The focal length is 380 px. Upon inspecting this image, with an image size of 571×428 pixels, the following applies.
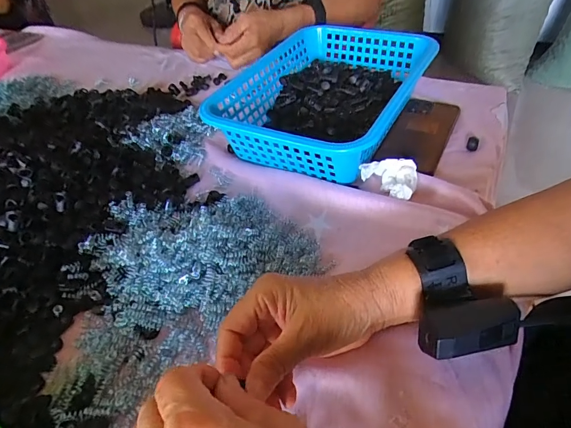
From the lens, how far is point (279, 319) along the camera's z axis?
0.896ft

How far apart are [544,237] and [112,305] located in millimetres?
368

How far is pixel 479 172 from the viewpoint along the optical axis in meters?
0.43

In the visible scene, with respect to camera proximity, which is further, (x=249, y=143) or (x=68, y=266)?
(x=249, y=143)

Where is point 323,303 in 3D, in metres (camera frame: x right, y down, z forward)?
(0.027, 0.063, 0.265)

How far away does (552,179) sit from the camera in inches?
59.05

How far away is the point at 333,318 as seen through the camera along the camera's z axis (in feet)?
0.85

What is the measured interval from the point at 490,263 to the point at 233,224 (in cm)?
24.0

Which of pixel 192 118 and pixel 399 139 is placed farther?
pixel 192 118

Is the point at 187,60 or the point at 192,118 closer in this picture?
the point at 192,118

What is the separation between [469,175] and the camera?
1.404ft

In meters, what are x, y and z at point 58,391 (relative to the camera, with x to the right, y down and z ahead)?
(-0.176, 0.138, 0.313)

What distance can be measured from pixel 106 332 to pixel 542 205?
381mm

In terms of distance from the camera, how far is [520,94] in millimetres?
1502

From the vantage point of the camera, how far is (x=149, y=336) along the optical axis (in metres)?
0.33

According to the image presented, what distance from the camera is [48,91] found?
2.346ft

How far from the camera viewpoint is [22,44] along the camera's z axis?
0.94m

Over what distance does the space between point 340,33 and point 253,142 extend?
277 millimetres

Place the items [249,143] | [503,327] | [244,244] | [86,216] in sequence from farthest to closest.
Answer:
[249,143], [86,216], [244,244], [503,327]

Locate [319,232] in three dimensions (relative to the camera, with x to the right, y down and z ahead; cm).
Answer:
(3.8, 2.0, 40.5)

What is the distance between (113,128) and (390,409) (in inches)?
18.68

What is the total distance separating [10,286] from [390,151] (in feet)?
1.38

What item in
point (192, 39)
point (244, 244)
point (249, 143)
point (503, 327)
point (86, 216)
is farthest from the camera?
point (192, 39)
